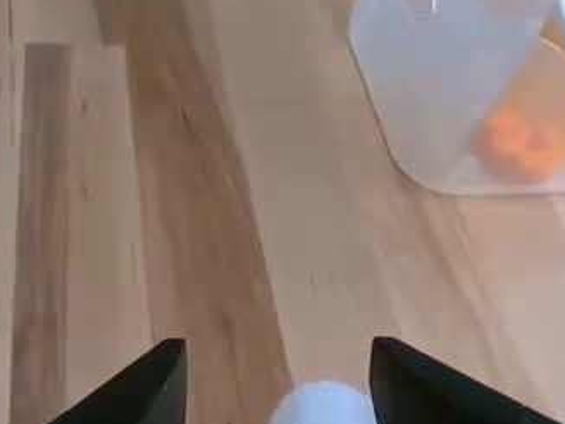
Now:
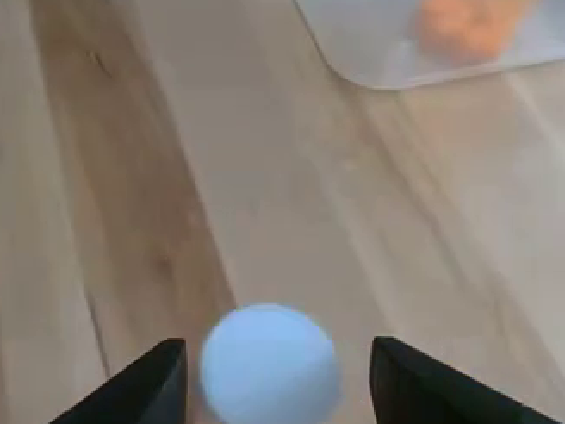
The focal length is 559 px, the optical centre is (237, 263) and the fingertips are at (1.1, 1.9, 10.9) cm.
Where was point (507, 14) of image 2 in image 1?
[560, 145]
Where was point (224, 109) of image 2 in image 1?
[296, 185]
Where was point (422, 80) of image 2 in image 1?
[478, 190]
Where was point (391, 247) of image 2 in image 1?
[437, 339]
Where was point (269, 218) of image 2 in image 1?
[328, 295]
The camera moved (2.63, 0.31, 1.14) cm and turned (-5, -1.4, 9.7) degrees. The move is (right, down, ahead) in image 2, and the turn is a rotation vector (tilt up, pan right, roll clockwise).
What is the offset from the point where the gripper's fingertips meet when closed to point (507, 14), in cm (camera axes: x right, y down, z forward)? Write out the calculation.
In image 1: (560, 145)
Lens distortion: small
With the camera's turn undone = (560, 145) rotated by (5, 1.4, -9.7) degrees = (558, 34)
Parallax in x = 558 - 507 = 51 px
Pixels from centre = 558 - 237 = 321 px
Depth = (focal length · move right - pixels from centre · move ahead) / parallax = (559 · 2.63 - 321 · 1.14) / 51 = (1470.17 - 365.94) / 51 = 1104.23 / 51 = 21.7 cm
Right of the camera = (x - centre x) · depth / focal length = (507 - 237) · 21.7 / 559 = 10.5 cm
Down from the camera = (y - centre y) · depth / focal length = (14 - 263) · 21.7 / 559 = -9.7 cm
From the fingertips = (right, down, depth) - fingertips = (10.5, -9.7, 21.7) - (1.1, 1.9, 10.9) = (9.4, -11.6, 10.8) cm
Between the fingers? no
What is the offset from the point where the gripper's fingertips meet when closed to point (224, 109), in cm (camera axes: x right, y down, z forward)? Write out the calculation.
In image 1: (296, 185)
Lens distortion: small
With the camera's turn undone = (296, 185) rotated by (5, 1.4, -9.7) degrees = (292, 124)
Parallax in x = 292 - 224 = 68 px
Pixels from centre = 292 - 237 = 55 px
Depth = (focal length · move right - pixels from centre · move ahead) / parallax = (559 · 2.63 - 55 · 1.14) / 68 = (1470.17 - 62.7) / 68 = 1407.47 / 68 = 20.7 cm
Right of the camera = (x - centre x) · depth / focal length = (224 - 237) · 20.7 / 559 = -0.5 cm
Down from the camera = (y - centre y) · depth / focal length = (109 - 263) · 20.7 / 559 = -5.7 cm
From the fingertips = (right, down, depth) - fingertips = (-0.5, -5.7, 20.7) - (1.1, 1.9, 10.9) = (-1.6, -7.6, 9.8) cm
Between the fingers? no
